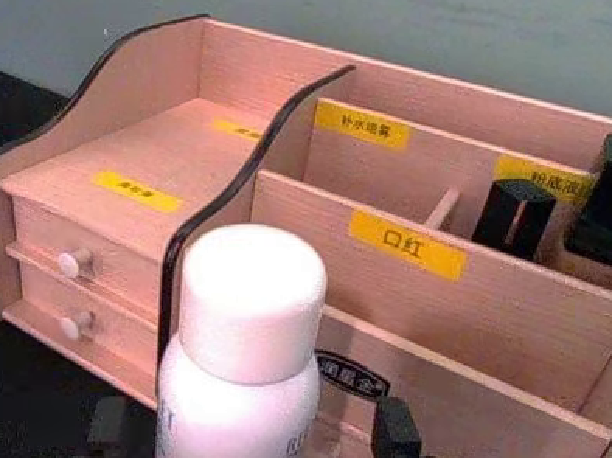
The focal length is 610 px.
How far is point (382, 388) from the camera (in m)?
0.218
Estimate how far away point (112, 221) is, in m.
0.276
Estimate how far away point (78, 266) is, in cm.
27.6
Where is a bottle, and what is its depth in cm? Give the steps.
Position in the image: (241, 393)
Edge pixels: (159, 386), (319, 396)
Span in the image = sqrt((319 - 159)**2 + (396 - 386)**2) = 160 px
Physical span ~ 4.1 cm
Distance = focal length * physical span / span in the image = 610 * 4.1 / 160 = 15.6 cm
